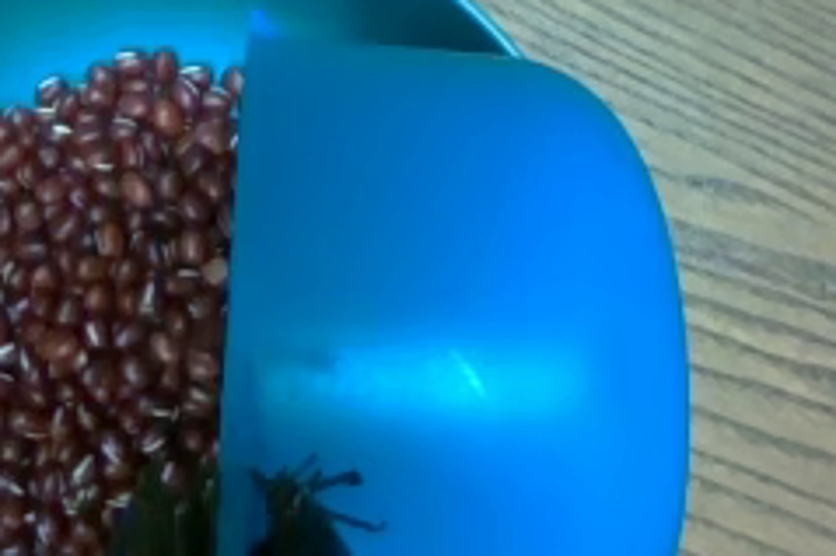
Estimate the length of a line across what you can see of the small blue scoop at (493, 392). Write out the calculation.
Physical span ~ 4.5 cm
Opposite edges: (225, 375), (685, 405)
Span in the image = sqrt((685 - 225)**2 + (405 - 375)**2) = 461 px
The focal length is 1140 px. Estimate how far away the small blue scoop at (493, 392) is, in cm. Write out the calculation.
Depth = focal length * physical span / span in the image = 1140 * 4.5 / 461 = 11.1 cm
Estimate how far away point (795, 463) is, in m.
0.28
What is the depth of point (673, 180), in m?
0.29
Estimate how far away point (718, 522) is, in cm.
28.0
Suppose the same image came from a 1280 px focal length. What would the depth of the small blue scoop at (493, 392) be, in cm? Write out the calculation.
Depth = focal length * physical span / span in the image = 1280 * 4.5 / 461 = 12.5 cm
